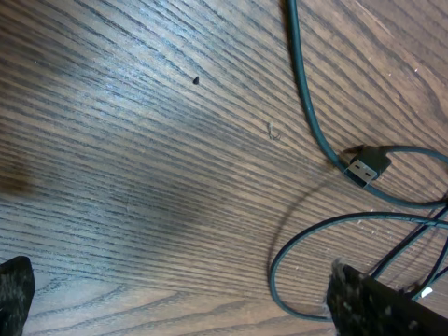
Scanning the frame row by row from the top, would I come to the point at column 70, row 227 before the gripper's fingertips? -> yes
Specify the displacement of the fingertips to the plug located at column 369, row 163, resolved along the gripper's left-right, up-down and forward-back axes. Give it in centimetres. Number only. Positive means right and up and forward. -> [9.8, 0.5, 7.3]
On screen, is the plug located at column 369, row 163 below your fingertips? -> no
